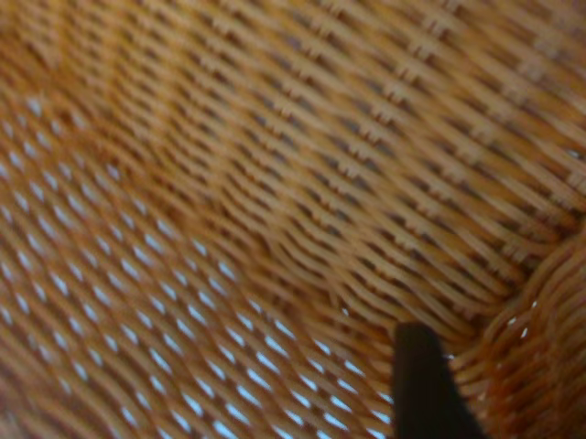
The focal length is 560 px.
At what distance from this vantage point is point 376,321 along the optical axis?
0.523ft

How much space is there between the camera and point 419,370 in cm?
9.9

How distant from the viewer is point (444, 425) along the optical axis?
0.085m

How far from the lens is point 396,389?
0.318ft

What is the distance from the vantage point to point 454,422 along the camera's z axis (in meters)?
0.085

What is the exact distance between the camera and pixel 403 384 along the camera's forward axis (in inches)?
3.80

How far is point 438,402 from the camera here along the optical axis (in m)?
0.092
